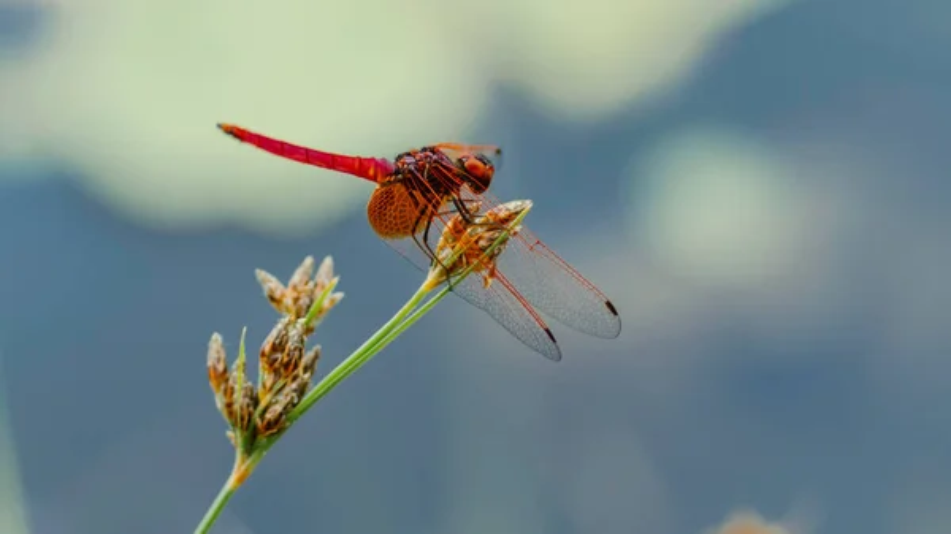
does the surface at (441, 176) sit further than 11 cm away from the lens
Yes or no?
yes
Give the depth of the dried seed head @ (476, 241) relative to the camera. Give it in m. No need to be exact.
Roughly 0.14 m.
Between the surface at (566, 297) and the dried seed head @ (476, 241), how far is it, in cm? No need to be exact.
5 cm or so.
